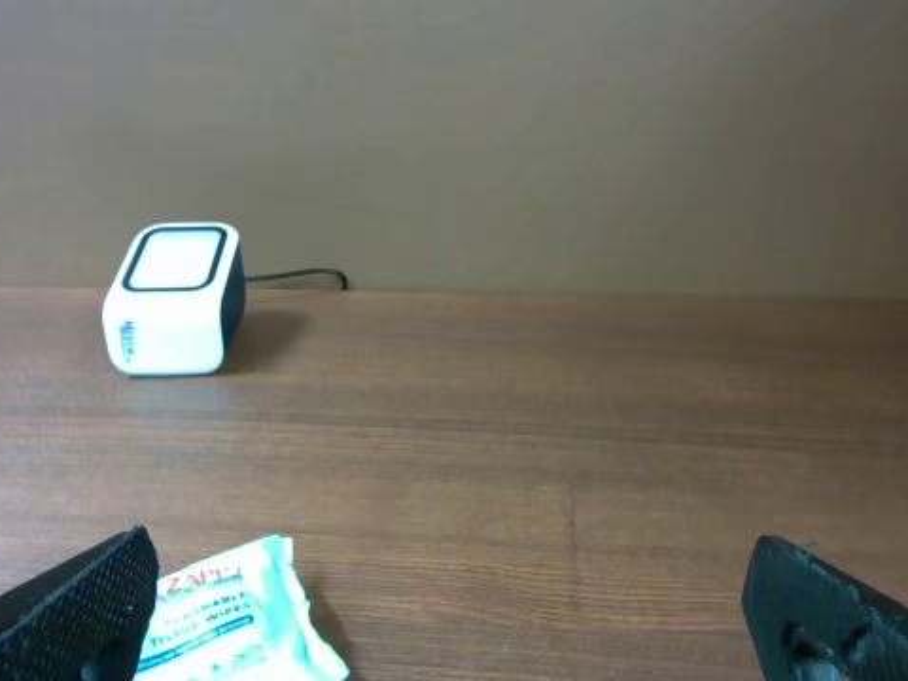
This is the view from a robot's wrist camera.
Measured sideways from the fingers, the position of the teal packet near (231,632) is 0.089m to the left.
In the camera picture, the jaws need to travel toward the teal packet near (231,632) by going down.
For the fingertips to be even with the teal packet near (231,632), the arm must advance 0.102m.
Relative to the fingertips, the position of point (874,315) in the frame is higher.
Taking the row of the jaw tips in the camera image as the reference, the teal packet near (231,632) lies below it.
